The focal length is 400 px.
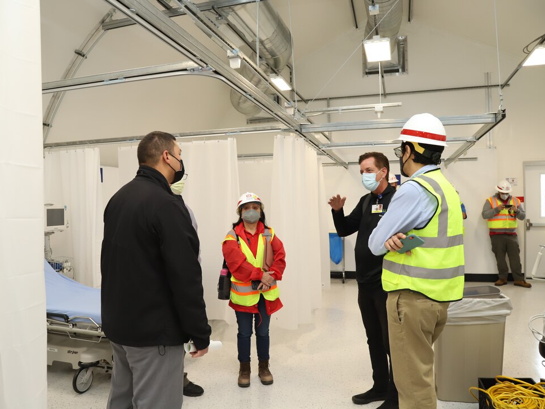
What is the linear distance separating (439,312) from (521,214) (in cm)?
588

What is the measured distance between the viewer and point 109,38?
4.61m

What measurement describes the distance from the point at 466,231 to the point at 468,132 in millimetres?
1793

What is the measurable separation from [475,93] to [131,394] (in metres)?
7.59

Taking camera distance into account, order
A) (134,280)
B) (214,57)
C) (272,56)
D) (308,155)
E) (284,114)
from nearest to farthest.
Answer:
(134,280), (214,57), (284,114), (308,155), (272,56)

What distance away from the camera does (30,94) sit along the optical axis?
1.19 metres

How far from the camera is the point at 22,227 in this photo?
1.15m

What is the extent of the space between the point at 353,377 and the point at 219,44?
108 inches

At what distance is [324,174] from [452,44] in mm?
3312

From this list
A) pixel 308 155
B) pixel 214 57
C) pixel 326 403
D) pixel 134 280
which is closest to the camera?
pixel 134 280

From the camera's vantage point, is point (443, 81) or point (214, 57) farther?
point (443, 81)

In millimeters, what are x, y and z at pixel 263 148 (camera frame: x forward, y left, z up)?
(8328, 188, 1178)

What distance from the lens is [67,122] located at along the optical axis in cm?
487

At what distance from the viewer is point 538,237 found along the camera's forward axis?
7112 millimetres

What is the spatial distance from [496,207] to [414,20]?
3754 mm

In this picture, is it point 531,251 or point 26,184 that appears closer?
point 26,184

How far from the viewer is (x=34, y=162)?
1.20 m

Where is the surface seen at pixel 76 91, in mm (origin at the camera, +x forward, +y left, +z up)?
(4694, 2304, 1328)

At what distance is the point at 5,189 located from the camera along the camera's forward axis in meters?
1.12

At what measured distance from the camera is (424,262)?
1751 millimetres

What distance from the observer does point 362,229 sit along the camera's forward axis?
269 cm

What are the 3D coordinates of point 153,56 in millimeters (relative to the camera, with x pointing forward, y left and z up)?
(5382, 1614, 1994)
